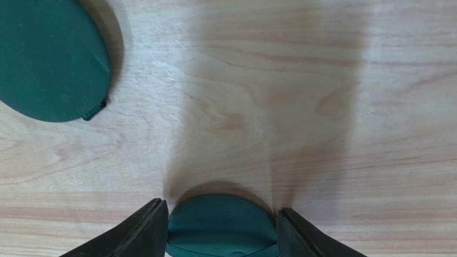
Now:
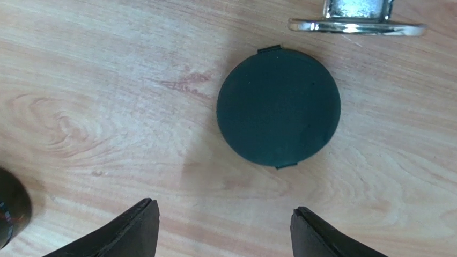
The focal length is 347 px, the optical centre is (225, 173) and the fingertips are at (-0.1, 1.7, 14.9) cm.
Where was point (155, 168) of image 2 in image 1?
out of view
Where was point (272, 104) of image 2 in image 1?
[19, 45]
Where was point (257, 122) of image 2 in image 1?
[22, 73]
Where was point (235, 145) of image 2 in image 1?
[22, 110]
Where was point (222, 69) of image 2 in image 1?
out of view
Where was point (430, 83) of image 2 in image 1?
out of view
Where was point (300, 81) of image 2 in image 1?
[25, 0]
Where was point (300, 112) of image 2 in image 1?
[52, 41]
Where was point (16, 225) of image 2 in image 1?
out of view
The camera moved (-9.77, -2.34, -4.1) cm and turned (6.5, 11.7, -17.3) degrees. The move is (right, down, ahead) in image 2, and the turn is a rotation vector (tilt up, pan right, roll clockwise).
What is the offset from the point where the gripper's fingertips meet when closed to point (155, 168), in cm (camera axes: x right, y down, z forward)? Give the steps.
Match in image 1: out of view, so can't triangulate
Depth ≈ 17.5 cm
Right of the camera = (x - centre x) * depth / focal length = (155 - 225) * 17.5 / 347 = -3.5 cm
Down from the camera = (y - centre y) * depth / focal length = (168 - 173) * 17.5 / 347 = -0.3 cm
Offset = (right, down, depth) - fingertips = (-3.5, -0.3, 17.5) - (-0.1, 1.7, 14.9) = (-3.4, -2.0, 2.6) cm
Would the fingertips close on that exact spot? no
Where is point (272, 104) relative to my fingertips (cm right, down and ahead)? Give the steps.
Match in image 1: (19, 45)
Lens distortion: small
Corrected for the turn = (19, 45) rotated by (-6.5, -11.7, 17.3) degrees = (-27, 2)
Shift in x = -27 - 272 = -299 px
Pixels from centre = -27 - 225 = -252 px
Depth = (focal length * move right - pixels from centre * move ahead) / shift = (347 * (-9.77) - (-252) * (-4.1)) / (-299) = (-3390.19 - 1033.2) / (-299) = -4423.39 / (-299) = 14.8 cm
Right of the camera = (x - centre x) * depth / focal length = (272 - 225) * 14.8 / 347 = 2.0 cm
Down from the camera = (y - centre y) * depth / focal length = (104 - 173) * 14.8 / 347 = -2.9 cm
Offset = (right, down, depth) - fingertips = (2.0, -2.9, 14.8) - (-0.1, 1.7, 14.9) = (2.1, -4.6, -0.1) cm
Would the fingertips close on that exact spot? no
